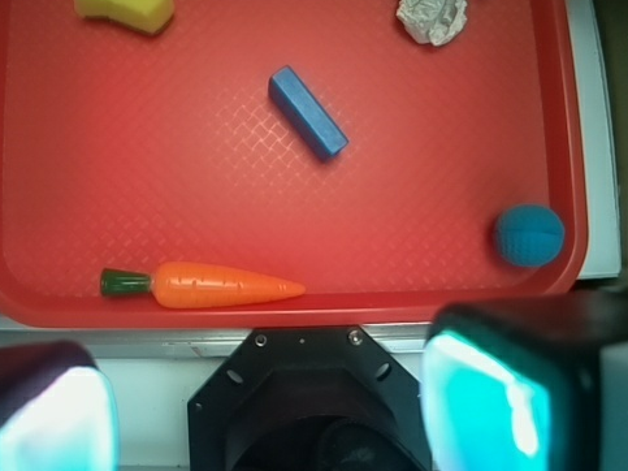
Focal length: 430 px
The camera is separated from the surface at (408, 139) by 308 millimeters.
The range from the camera to the red tray near (267, 301) is 278 millimeters.
By my estimate, the surface at (235, 111) is 294 millimeters from the camera.
By my estimate, the surface at (351, 174) is 302 millimeters from the camera.
The real-world distance between the red tray near (267, 301) and the surface at (536, 42) is approximately 276 millimeters.
The z-distance from the camera to the surface at (536, 42) is 321 millimeters.
